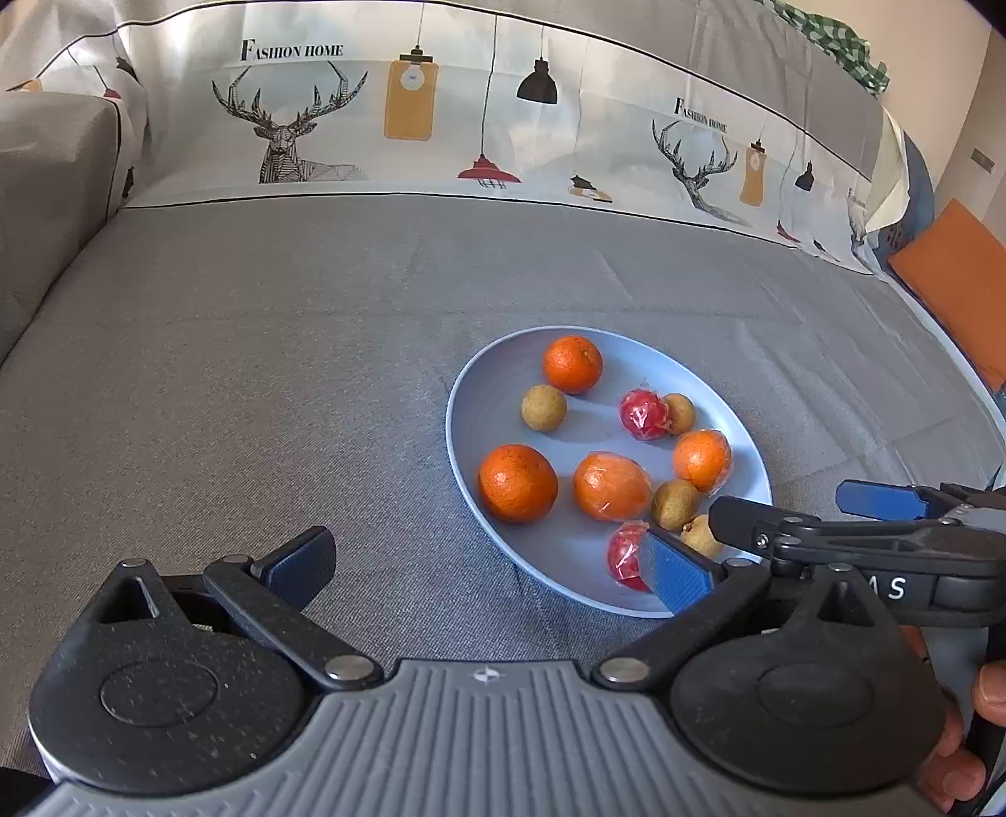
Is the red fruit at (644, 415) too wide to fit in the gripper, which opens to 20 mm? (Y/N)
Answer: Y
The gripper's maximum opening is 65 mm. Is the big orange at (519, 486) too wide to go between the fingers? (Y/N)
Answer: N
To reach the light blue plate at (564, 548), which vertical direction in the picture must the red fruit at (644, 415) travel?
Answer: down
